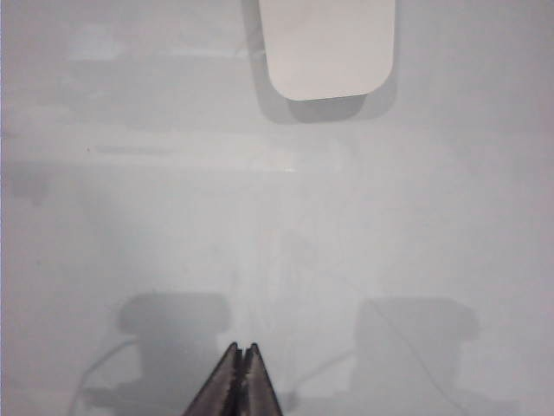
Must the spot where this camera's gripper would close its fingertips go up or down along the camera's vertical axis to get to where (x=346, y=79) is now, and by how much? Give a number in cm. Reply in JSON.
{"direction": "up", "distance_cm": 9.9}

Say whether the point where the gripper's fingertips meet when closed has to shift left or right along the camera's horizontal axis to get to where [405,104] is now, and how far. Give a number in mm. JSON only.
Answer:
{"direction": "right", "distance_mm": 76}

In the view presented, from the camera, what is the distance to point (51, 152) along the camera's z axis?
0.740 feet

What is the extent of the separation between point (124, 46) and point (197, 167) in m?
0.071

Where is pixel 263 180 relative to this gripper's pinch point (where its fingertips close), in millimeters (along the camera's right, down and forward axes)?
(-2, -52, 128)

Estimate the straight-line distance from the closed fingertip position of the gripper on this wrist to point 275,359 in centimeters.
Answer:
18.8

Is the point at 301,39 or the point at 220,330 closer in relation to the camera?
the point at 301,39

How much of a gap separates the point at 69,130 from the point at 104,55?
1.85 inches

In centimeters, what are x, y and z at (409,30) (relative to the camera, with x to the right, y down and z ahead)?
(6.5, -9.0, 20.2)

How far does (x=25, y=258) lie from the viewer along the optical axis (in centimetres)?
24.7

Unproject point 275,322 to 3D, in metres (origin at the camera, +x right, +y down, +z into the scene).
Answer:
(-0.004, 0.076, 0.259)

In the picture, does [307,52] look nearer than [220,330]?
Yes

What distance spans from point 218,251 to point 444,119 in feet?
0.493

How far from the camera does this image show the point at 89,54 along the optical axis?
0.206 m

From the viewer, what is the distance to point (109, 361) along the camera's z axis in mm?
274

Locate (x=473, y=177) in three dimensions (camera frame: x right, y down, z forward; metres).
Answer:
(0.110, -0.017, 0.228)

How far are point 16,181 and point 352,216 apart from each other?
0.199 metres

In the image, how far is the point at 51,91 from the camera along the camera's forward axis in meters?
0.214

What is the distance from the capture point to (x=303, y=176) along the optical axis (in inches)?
8.79

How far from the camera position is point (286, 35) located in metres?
0.187

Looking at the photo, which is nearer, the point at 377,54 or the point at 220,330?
the point at 377,54

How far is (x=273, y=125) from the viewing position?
0.705 ft

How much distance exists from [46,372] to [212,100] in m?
0.227

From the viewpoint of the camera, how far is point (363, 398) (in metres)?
0.284

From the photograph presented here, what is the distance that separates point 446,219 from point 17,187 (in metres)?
0.254
